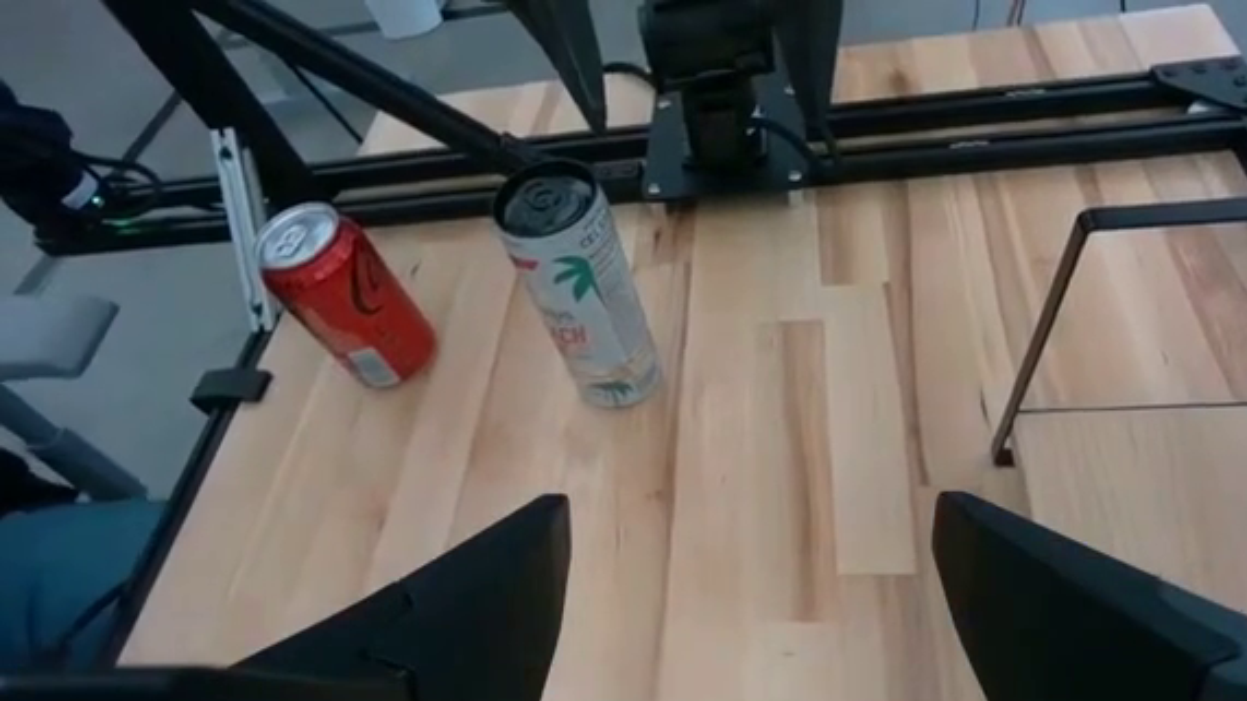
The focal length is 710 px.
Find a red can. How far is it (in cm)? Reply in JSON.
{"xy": [333, 282], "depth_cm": 43.0}
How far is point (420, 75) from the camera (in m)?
2.44
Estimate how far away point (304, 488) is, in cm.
47.2
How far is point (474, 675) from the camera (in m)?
0.07
